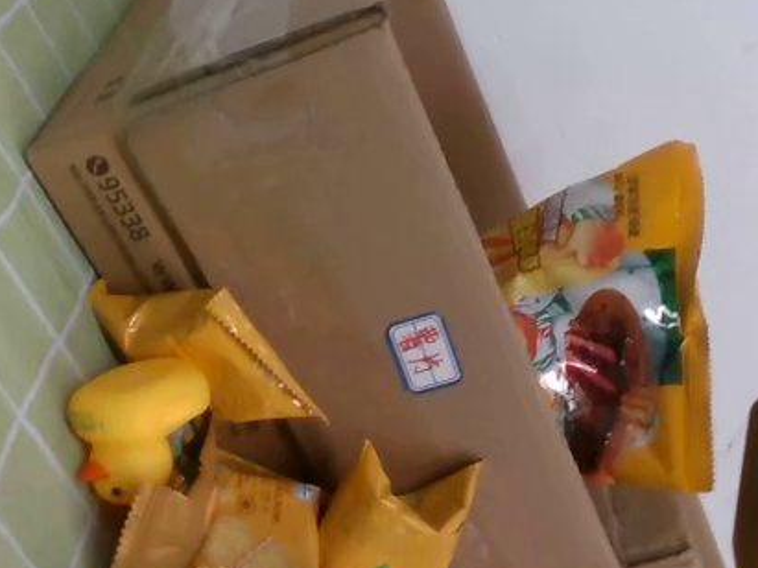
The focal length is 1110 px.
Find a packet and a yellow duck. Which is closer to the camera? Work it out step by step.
Packet: at (596, 266), depth: about 52.0 cm
Yellow duck: at (130, 408), depth: about 38.9 cm
Compare the depths: 38.9 < 52.0
Closer: yellow duck
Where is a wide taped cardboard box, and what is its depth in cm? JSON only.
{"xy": [277, 137], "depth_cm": 40.5}
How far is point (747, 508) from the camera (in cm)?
11.6
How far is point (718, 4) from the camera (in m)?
0.61
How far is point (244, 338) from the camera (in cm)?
40.2
